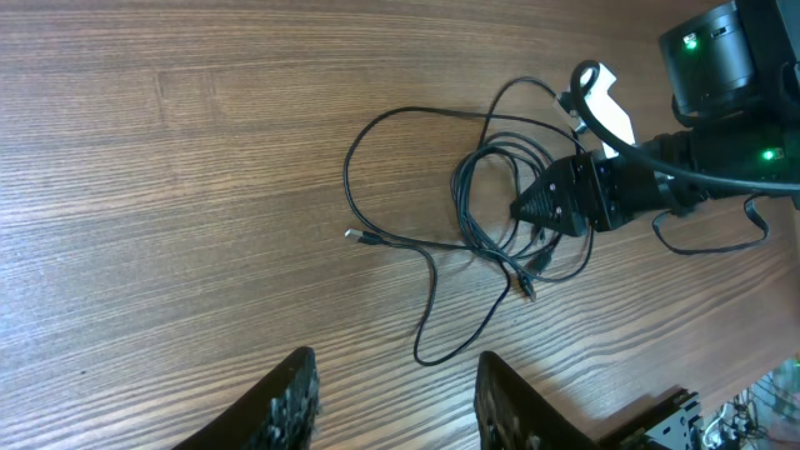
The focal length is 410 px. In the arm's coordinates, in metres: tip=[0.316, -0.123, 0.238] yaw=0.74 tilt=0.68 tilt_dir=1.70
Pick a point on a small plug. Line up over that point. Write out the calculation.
Small plug: at (368, 238)
Spot straight below the gripper: (266, 290)
Gap right in the image ≈ 0.085 m
Gap up in the image ≈ 0.044 m
Image right, in the arm's axes = (cos(yaw), sin(yaw)) = (cos(0.74), sin(0.74)) = (0.738, 0.674)
Image up, in the arm's axes = (-sin(yaw), cos(yaw)) = (-0.674, 0.738)
Move = gap right × image right + gap up × image up = 0.085 × (0.738, 0.674) + 0.044 × (-0.674, 0.738) = (0.033, 0.090) m
Target = tip + move = (0.316, -0.123) + (0.033, 0.090) = (0.349, -0.033) m
Length of the move = √(0.033² + 0.090²) = 0.096 m
Lined up already (within 0.02 m)? 0.096 ≥ 0.02, so no
